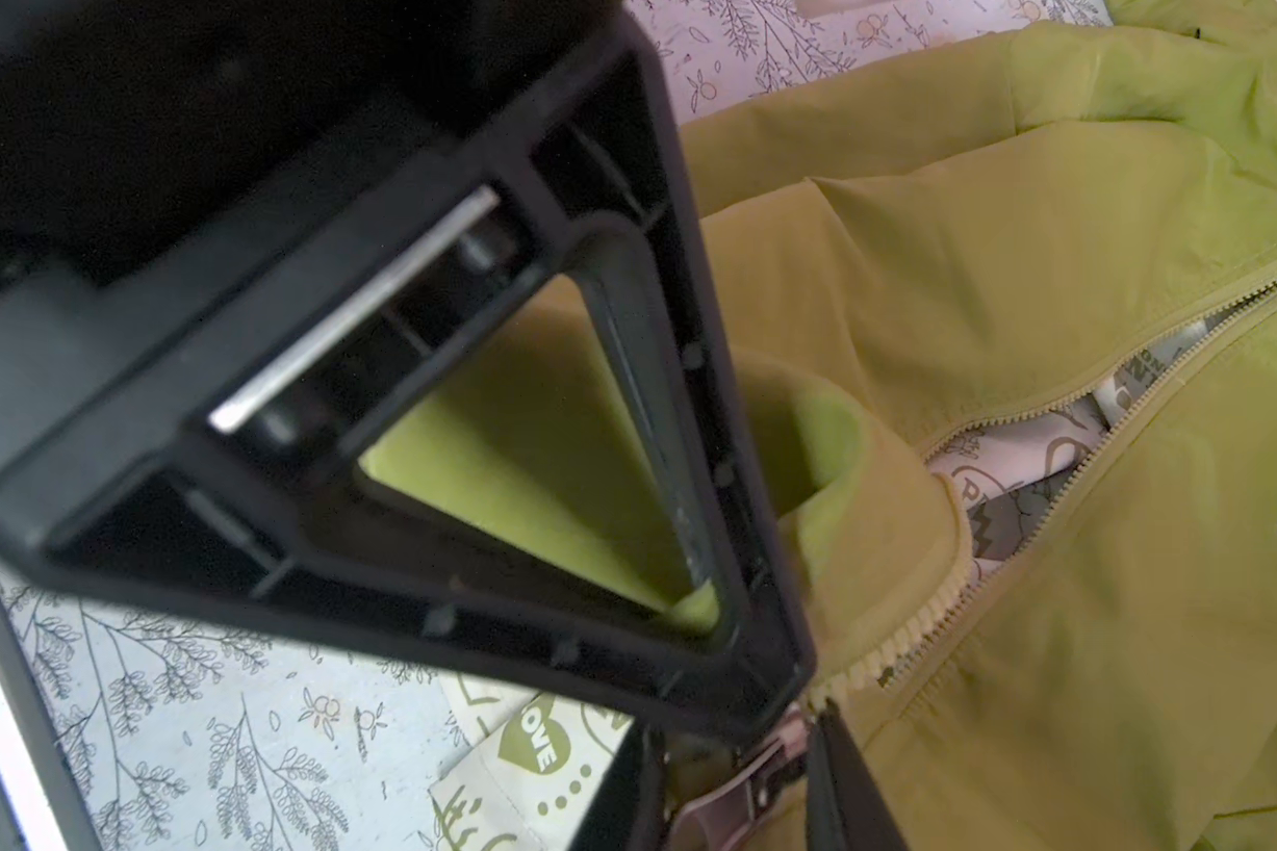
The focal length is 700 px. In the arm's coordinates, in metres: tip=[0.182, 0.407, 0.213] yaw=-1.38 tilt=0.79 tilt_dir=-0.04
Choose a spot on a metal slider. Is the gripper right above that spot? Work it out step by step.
Metal slider: pixel (716, 823)
Spot straight below the gripper: (723, 760)
Gap right in the image ≈ -0.001 m
Gap up in the image ≈ -0.008 m
Image right, in the arm's axes = (cos(yaw), sin(yaw)) = (cos(-1.38), sin(-1.38)) = (0.190, -0.982)
Image up, in the arm's axes = (-sin(yaw), cos(yaw)) = (0.982, 0.190)
Move = gap right × image right + gap up × image up = -0.001 × (0.190, -0.982) + (-0.008) × (0.982, 0.190) = (-0.008, -0.001) m
New position = tip + move = (0.182, 0.407) + (-0.008, -0.001) = (0.174, 0.406) m
Length of the move = √((-0.008)² + (-0.001)²) = 0.008 m
Lined up (within 0.02 m)? 0.008 < 0.02, so yes
